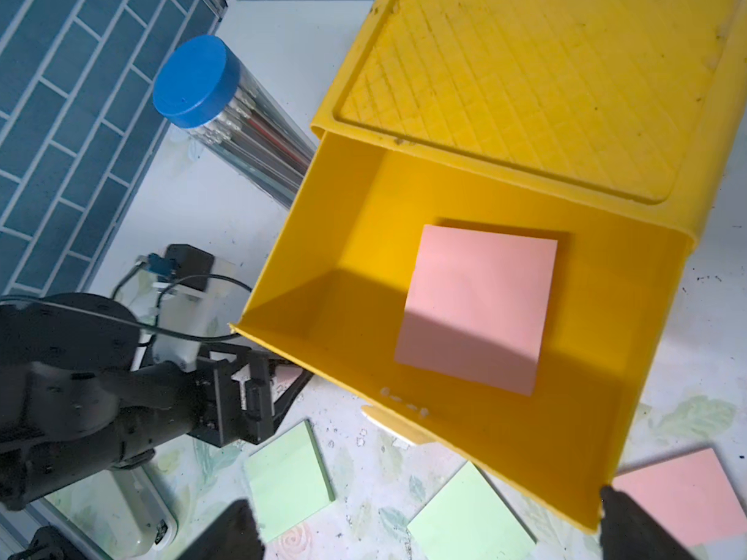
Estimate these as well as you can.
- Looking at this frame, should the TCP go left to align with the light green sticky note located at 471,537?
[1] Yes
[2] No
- 2
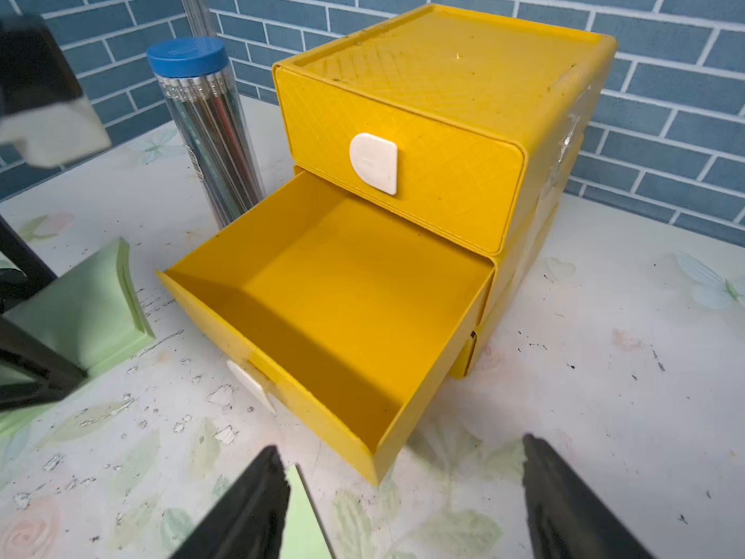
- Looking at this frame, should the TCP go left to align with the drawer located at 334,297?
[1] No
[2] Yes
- 2
